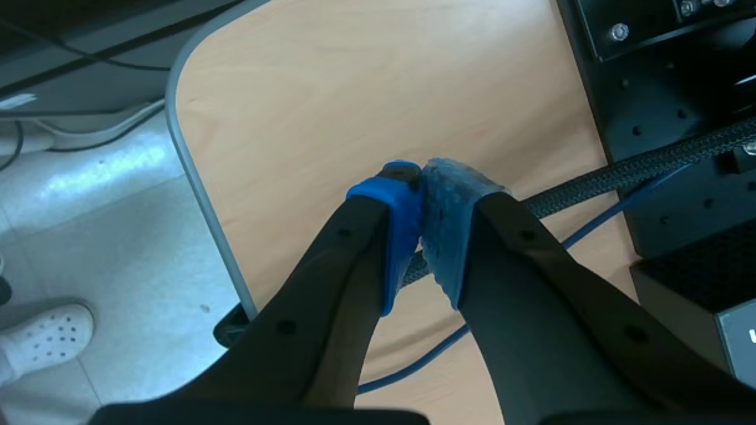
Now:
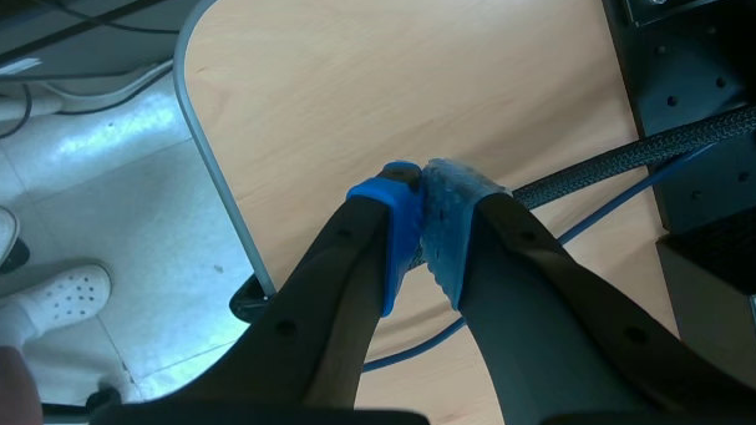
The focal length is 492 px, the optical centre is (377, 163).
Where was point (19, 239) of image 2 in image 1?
[2, 278]
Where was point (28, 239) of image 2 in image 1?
[10, 278]
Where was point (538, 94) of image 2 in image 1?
[512, 124]
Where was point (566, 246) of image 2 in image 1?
hidden
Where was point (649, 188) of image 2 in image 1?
[620, 214]
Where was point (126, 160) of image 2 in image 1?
[115, 197]
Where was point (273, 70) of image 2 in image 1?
[260, 101]
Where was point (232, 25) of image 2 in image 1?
[222, 59]
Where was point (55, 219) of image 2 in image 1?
[40, 257]
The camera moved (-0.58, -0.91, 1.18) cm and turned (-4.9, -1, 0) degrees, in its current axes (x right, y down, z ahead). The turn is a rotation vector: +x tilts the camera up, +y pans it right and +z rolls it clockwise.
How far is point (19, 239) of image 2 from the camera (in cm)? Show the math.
In image 1: (2, 278)
Lens distortion: small
Corrected for the turn = (2, 278) rotated by (4.9, 1, 0) degrees = (21, 233)
Shift in y = 233 - 239 = -6 px, too small to triangulate
Depth: about 97.8 cm
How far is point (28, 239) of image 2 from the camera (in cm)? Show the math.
In image 1: (10, 278)
Lens distortion: small
Corrected for the turn = (10, 278) rotated by (4.9, 1, 0) degrees = (29, 233)
Shift in y = 233 - 239 = -6 px, too small to triangulate
Depth: about 98.0 cm
